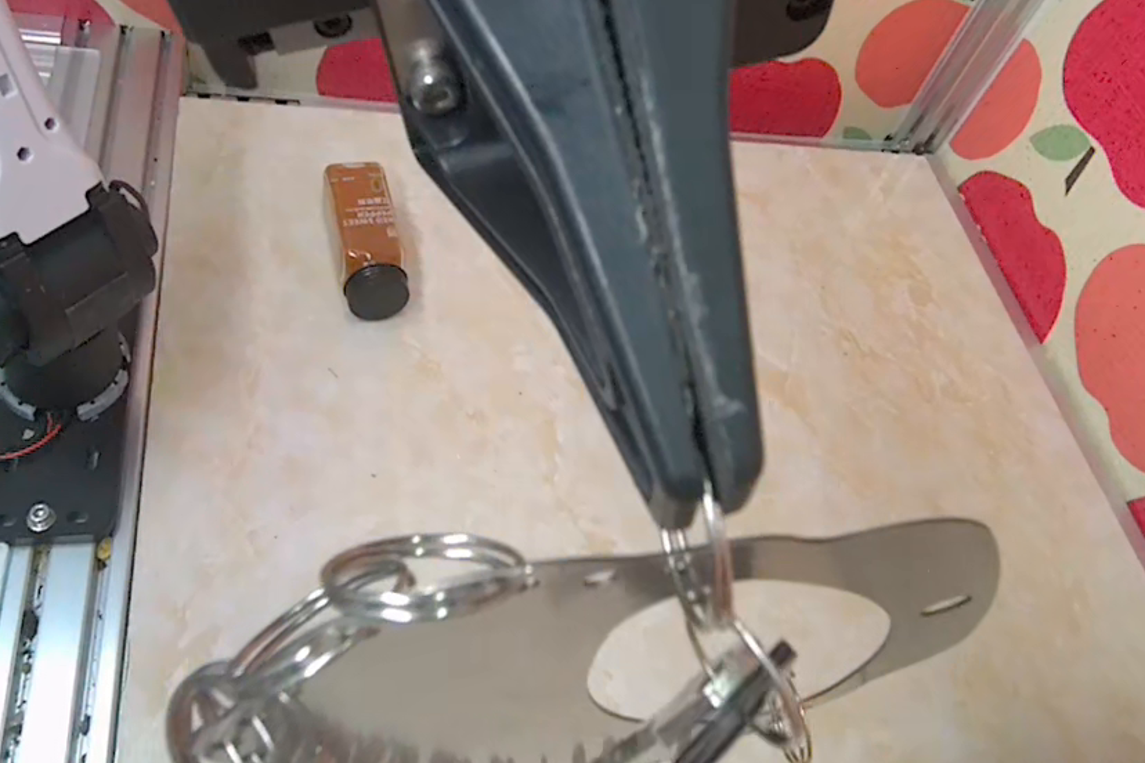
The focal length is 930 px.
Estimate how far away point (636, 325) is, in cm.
8.8
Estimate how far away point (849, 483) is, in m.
0.681
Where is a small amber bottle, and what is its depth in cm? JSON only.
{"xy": [364, 213], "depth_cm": 65.5}
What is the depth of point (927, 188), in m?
0.919
